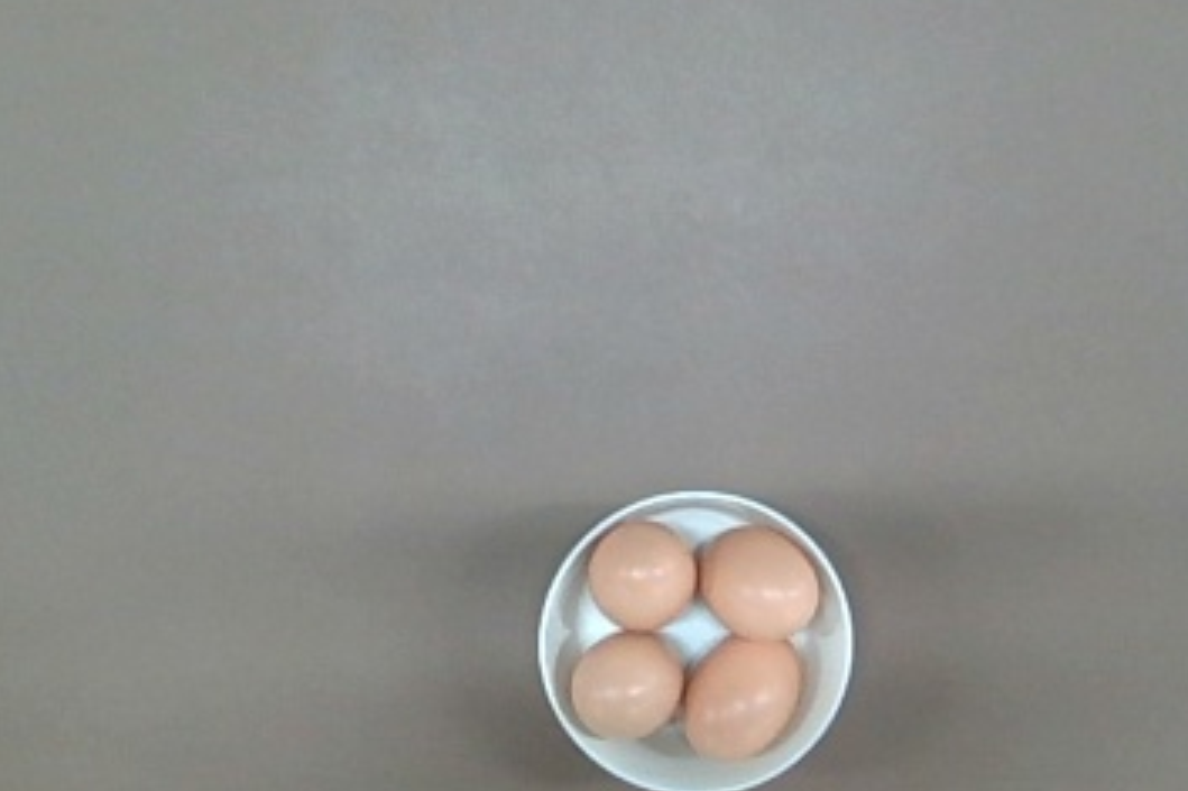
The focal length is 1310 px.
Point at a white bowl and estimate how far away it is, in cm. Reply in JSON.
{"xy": [661, 762], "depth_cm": 51.7}
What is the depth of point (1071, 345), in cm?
52.9
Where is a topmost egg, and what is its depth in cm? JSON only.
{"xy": [644, 560], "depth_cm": 49.1}
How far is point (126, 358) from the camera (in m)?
0.533
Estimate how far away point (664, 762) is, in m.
0.517
